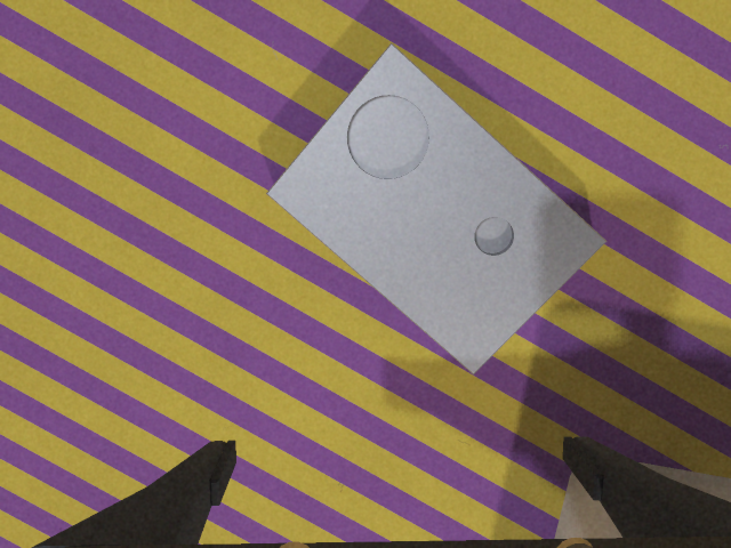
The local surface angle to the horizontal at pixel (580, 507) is 90 deg.
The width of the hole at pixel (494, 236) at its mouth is 1.5 cm.
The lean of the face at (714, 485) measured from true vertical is 0 deg.
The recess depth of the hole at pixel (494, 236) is 0.5 cm.
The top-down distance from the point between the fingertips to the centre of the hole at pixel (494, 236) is 4.3 cm.
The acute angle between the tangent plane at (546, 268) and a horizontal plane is 0 deg.
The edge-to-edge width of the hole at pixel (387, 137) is 3.1 cm.
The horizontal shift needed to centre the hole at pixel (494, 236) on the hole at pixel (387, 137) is 5.5 cm.
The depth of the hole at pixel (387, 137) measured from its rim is 0.3 cm.
